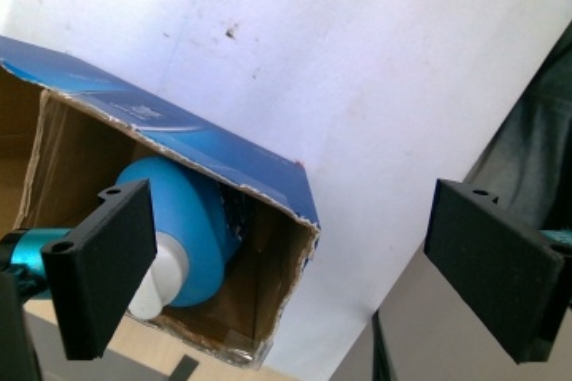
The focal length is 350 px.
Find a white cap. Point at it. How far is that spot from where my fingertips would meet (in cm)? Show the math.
Where the fingertips would meet: at (290, 213), depth ≈ 11.4 cm
White cap: at (162, 281), depth ≈ 14.8 cm
Ahead = object depth − fingertip depth = 14.8 − 11.4 = 3.4 cm
Right of the fingertips ≈ -5.2 cm
Down from the fingertips ≈ 3.2 cm
Distance = √(ahead² + right² + down²) = √(3.4² + (-5.2)² + 3.2²) = 7.0 cm
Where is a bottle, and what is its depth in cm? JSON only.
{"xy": [197, 242], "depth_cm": 16.9}
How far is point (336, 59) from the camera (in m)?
0.310
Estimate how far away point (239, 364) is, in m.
0.192
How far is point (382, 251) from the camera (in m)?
0.354
